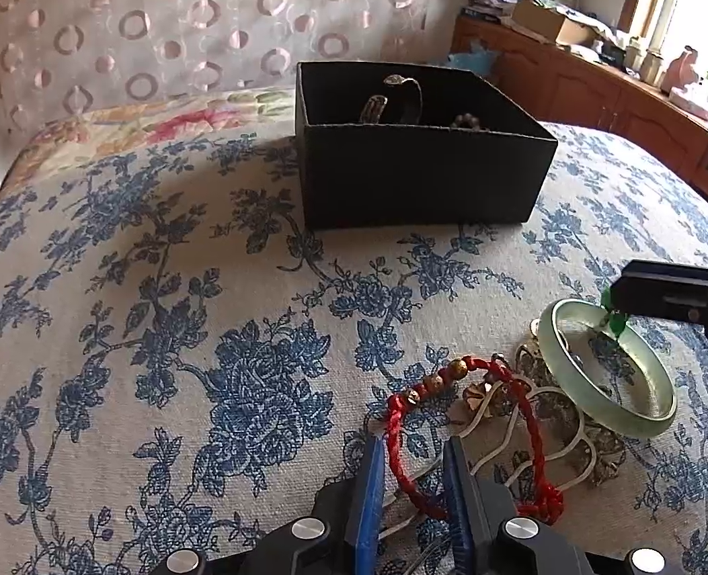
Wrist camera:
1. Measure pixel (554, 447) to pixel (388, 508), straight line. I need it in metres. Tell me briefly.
Close to 0.064 meters.
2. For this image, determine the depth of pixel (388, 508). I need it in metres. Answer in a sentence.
It's 0.111 meters away.
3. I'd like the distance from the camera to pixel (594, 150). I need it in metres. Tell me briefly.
0.335 meters.
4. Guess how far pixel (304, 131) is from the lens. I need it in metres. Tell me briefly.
About 0.169 meters from the camera.
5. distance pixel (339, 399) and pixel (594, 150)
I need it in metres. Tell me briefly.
Somewhere around 0.350 meters.
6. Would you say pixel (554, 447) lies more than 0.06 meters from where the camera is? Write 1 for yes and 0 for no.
1
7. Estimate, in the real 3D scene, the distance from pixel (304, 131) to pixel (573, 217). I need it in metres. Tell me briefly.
roughly 0.176 meters
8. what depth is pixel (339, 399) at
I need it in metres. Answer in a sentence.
I'd estimate 0.139 meters.
